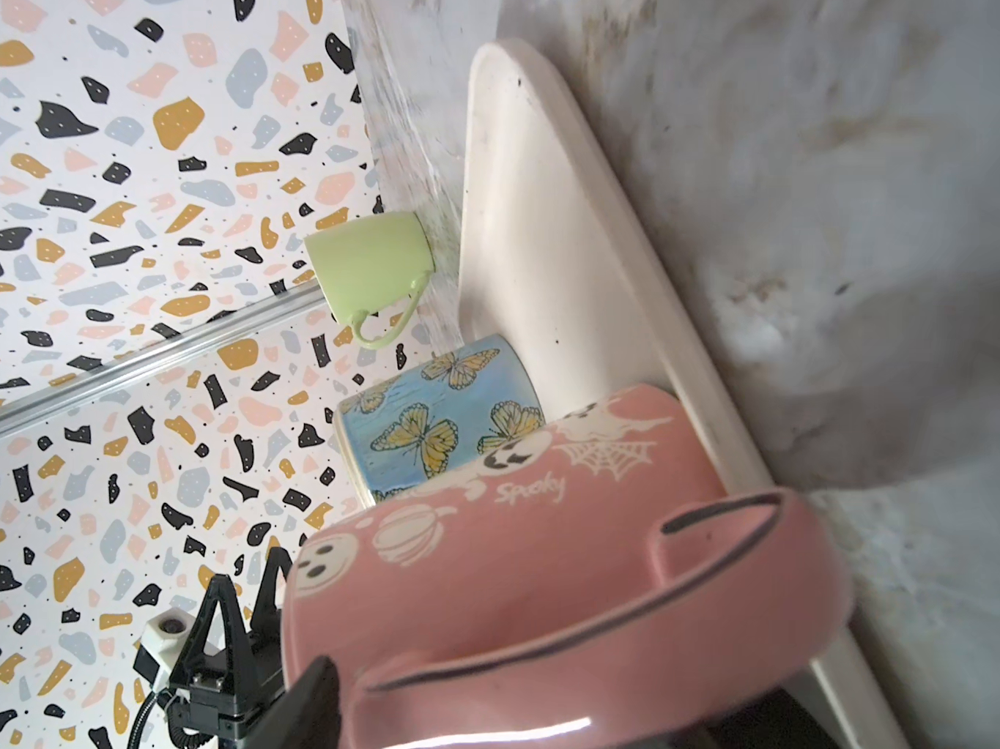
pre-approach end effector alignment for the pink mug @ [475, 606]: 0.0 inches right; 0.4 inches up.
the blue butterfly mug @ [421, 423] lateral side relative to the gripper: Left.
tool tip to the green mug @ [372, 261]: 15.5 inches.
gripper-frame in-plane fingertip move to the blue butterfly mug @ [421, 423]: 1.1 inches left; 1.9 inches down.
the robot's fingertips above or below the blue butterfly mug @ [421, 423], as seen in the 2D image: Below.
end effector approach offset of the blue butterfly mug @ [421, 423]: 7.1 inches.
